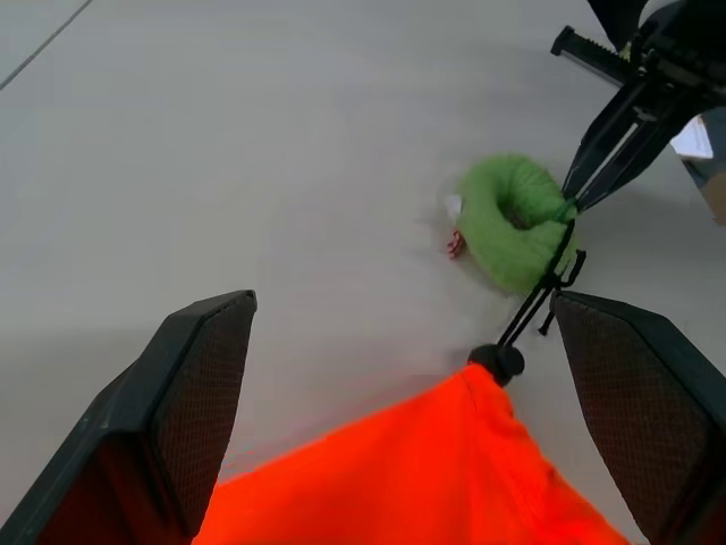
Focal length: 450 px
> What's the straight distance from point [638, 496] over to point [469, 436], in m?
0.076 meters
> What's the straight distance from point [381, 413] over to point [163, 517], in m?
0.089 meters
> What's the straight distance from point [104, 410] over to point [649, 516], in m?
0.081 meters
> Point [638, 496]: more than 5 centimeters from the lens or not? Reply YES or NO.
YES
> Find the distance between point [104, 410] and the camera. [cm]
6.0 centimeters
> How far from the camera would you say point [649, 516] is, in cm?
6.8 centimeters
